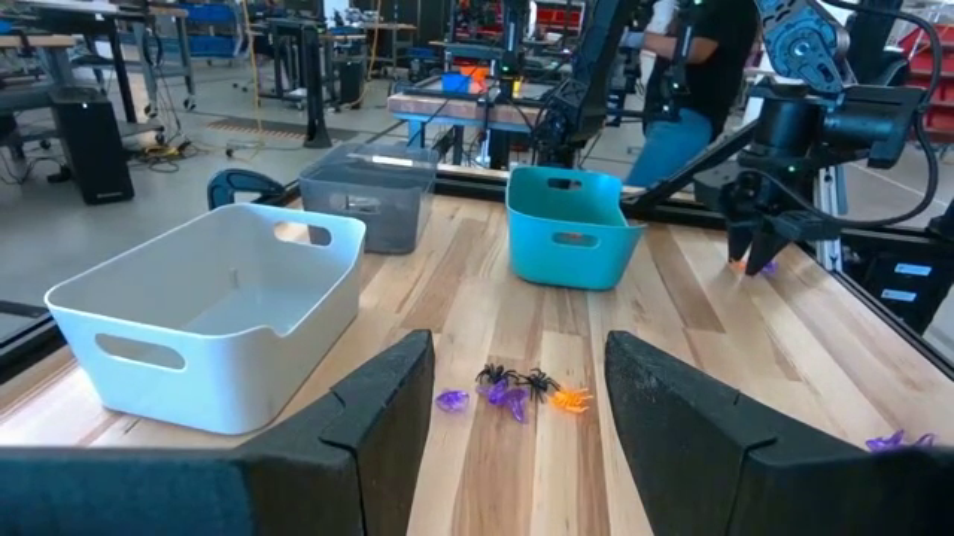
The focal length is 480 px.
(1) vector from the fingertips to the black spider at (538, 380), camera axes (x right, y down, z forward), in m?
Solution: (0.035, 0.064, 0.264)
